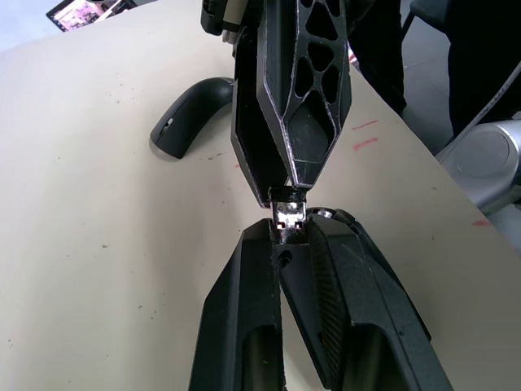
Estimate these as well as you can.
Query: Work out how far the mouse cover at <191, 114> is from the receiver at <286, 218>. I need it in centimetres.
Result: Close to 22.2 centimetres.
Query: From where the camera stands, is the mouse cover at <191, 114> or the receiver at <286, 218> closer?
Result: The receiver sits closer.
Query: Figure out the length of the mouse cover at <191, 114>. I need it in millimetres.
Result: My estimate is 98 millimetres.
